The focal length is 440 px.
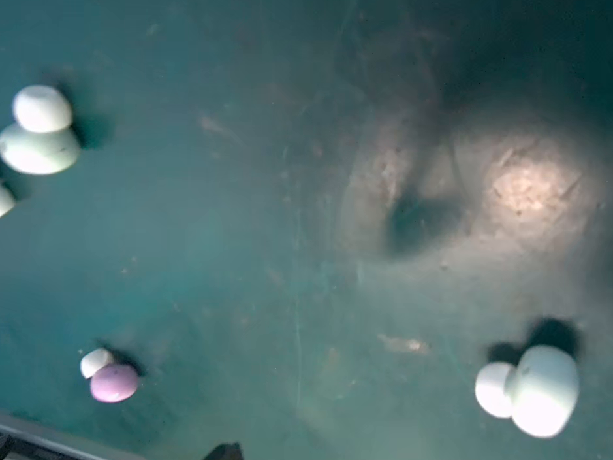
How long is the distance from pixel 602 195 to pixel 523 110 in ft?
0.071

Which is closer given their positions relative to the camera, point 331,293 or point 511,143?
point 511,143

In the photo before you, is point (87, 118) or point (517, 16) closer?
point (517, 16)

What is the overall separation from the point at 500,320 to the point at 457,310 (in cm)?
1.1

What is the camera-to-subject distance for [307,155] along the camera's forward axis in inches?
4.26

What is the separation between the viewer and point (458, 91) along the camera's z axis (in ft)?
0.260

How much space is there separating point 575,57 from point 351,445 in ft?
0.493

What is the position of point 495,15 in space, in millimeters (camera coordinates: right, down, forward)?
(32, -34, 69)

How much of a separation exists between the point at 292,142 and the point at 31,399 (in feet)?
1.043

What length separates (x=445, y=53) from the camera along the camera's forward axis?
0.253 ft

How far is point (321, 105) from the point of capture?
0.324 ft

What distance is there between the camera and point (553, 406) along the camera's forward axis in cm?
8.8

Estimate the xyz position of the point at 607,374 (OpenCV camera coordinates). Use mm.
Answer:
(71, 33, 91)

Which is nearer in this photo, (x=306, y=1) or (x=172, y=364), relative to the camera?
(x=306, y=1)

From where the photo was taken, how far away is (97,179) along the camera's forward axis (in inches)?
6.41

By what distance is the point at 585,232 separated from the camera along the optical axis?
78 millimetres

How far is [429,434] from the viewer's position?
0.140 m

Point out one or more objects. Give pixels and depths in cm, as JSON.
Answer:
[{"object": "cream-white earbud", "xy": [529, 389], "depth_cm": 9.1}]
